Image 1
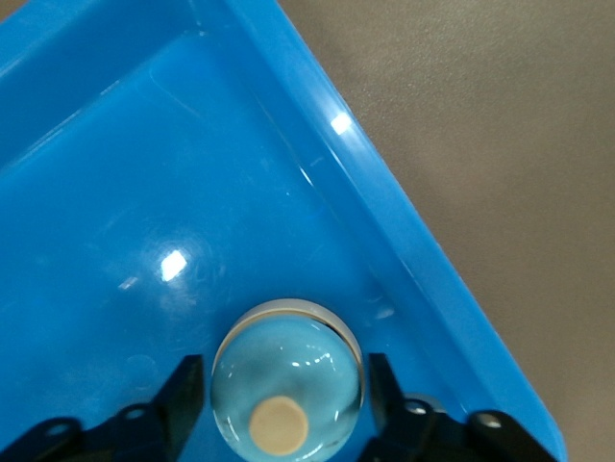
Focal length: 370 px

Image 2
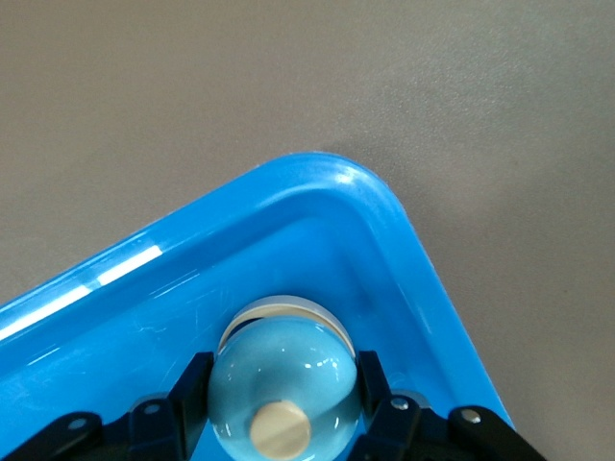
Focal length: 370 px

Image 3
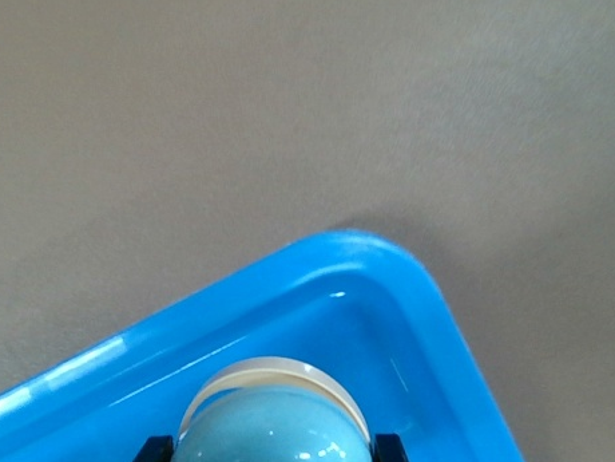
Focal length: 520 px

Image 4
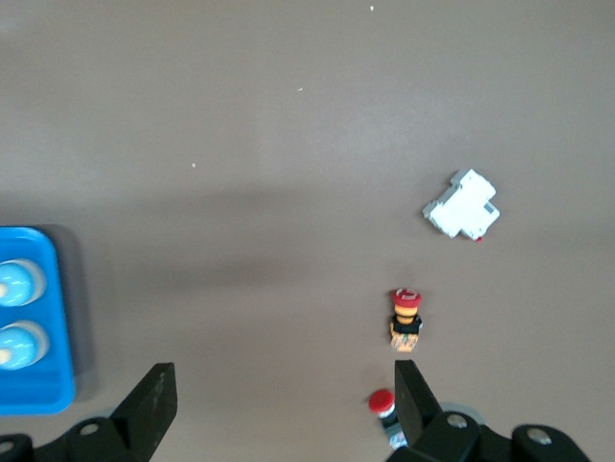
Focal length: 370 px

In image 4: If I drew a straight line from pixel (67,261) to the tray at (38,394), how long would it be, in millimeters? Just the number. 199
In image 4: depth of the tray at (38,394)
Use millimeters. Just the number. 525
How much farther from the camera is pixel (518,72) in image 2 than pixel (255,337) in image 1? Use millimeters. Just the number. 24
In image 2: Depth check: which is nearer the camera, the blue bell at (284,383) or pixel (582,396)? blue bell at (284,383)
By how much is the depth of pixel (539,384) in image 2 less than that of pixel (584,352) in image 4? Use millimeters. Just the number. 352
